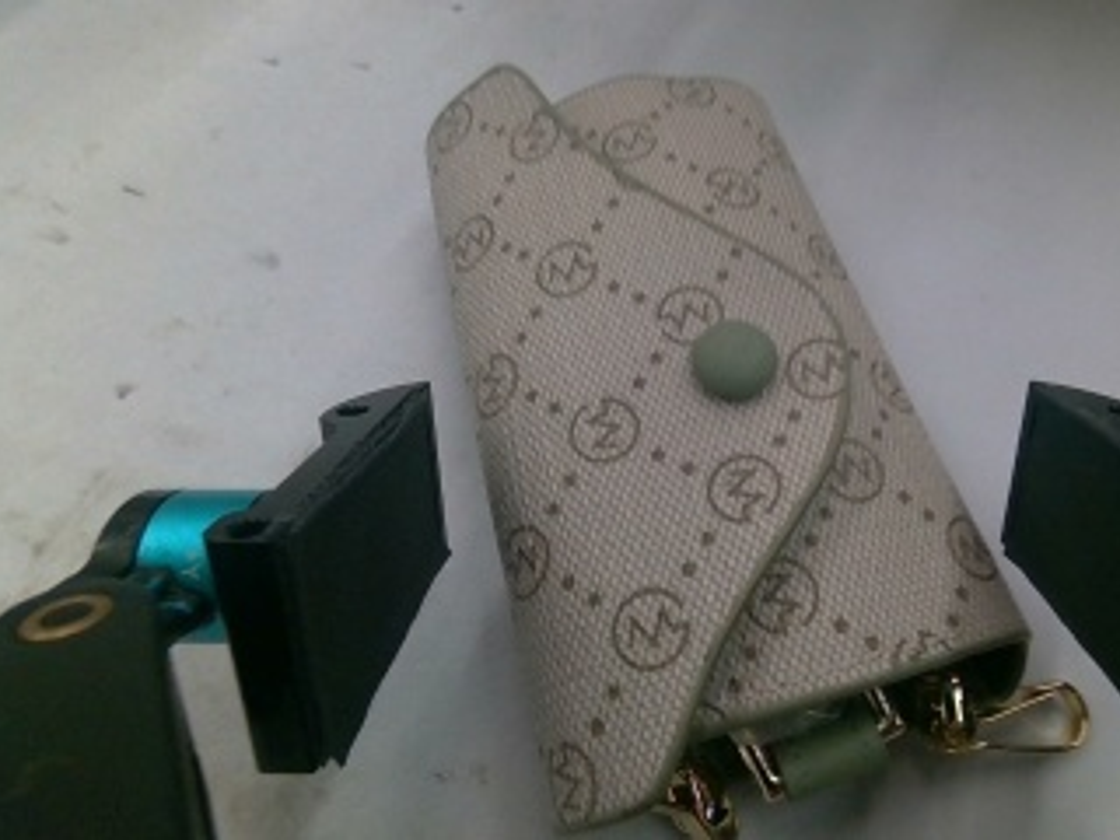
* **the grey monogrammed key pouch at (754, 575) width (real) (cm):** 5.6
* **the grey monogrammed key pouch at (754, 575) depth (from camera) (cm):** 8.1
